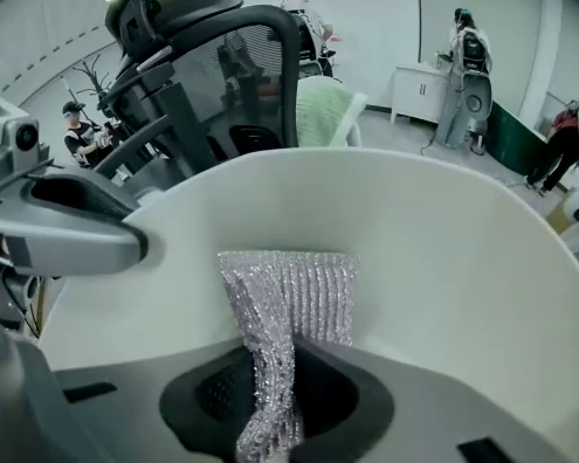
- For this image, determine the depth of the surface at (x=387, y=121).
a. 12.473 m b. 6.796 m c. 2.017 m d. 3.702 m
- c
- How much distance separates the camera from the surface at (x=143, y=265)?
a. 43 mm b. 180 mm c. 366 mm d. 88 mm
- d
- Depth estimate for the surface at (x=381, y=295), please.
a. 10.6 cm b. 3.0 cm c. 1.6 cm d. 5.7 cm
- a
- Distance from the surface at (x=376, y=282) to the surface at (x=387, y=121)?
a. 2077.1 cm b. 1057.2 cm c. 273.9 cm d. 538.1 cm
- c
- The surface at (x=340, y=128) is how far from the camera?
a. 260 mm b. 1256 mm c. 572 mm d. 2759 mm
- c
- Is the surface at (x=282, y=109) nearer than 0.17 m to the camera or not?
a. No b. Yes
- a
